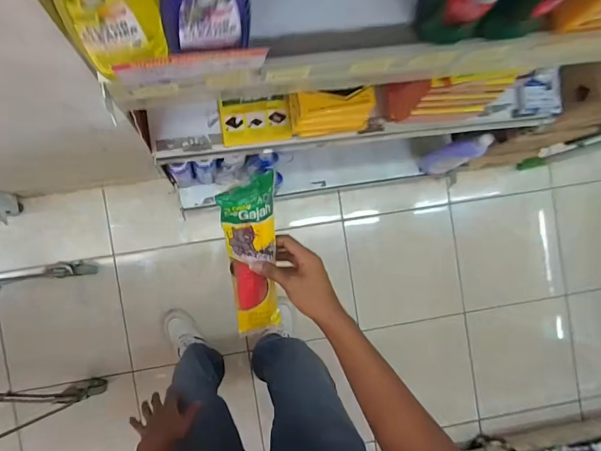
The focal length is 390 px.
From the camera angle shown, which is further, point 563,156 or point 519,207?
point 519,207

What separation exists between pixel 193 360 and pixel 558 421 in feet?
3.954

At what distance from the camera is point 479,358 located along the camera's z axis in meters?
1.432

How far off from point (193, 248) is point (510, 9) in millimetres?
1053

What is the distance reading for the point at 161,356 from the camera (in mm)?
1248

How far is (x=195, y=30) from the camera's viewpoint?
36.6 cm

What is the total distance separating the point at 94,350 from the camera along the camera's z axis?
118.8 cm

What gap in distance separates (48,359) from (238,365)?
2.010 ft

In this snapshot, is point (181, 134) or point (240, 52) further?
point (181, 134)

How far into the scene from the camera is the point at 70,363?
3.774ft

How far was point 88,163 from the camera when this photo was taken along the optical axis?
3.733 feet

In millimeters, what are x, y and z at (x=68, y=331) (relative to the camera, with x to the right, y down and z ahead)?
(-757, 346, 1156)

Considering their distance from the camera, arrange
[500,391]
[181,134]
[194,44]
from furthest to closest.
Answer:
[500,391] > [181,134] > [194,44]

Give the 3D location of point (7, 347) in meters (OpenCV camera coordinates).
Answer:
(-0.915, 0.382, 1.080)

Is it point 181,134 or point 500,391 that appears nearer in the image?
point 181,134

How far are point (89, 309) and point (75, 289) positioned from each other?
81mm

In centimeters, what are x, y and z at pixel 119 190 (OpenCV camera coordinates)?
(-59.2, -11.0, 120.2)

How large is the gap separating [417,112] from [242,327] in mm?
502

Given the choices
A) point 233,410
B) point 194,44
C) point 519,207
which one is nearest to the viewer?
point 194,44

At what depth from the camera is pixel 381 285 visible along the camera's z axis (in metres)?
1.316

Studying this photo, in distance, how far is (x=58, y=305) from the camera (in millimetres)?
1142

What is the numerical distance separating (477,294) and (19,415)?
201.6 centimetres

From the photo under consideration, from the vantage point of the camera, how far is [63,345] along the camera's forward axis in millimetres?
1145
